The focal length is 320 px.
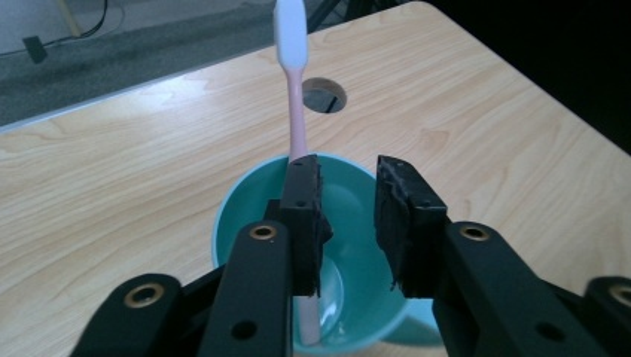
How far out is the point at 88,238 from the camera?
0.215 m

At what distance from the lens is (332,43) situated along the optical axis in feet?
1.230

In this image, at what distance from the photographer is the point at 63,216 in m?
0.221

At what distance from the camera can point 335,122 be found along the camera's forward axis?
0.310 meters

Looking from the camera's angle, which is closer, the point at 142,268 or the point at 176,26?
the point at 142,268

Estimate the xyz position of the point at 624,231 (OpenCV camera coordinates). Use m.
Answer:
(0.291, 0.050, 0.300)

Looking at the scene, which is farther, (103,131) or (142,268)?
(103,131)

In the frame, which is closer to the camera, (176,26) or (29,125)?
(29,125)

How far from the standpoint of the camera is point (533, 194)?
0.999ft

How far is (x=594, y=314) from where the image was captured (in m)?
0.055

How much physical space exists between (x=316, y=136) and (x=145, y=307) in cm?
25.3

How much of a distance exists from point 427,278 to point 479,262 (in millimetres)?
20

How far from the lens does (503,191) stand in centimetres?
30.0

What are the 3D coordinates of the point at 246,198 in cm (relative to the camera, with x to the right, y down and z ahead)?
(-3.4, 1.0, 16.0)

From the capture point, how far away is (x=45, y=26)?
47.07 inches

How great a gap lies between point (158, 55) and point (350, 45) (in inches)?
43.13

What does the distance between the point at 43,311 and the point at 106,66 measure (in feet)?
3.998

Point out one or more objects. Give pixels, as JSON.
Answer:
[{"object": "mug", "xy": [246, 216]}]
